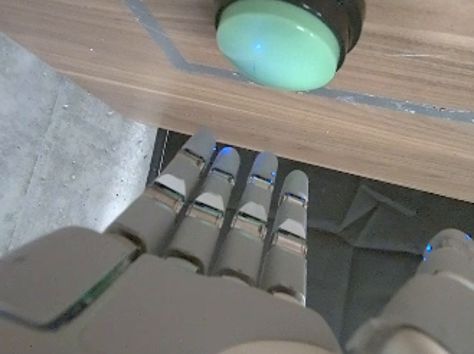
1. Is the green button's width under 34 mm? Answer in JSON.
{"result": false}
